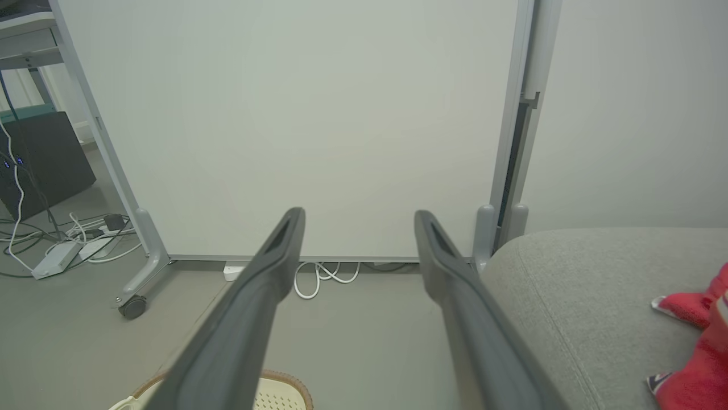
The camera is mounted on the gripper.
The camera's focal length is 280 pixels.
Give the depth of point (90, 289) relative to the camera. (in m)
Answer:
Approximately 0.857m
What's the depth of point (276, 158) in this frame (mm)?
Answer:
Approximately 679mm
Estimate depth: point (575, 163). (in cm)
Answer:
Approximately 61.7cm
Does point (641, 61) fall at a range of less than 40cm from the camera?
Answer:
No
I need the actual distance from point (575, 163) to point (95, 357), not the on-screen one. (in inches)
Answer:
Approximately 48.1in
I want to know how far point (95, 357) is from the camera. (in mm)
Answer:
Approximately 638mm
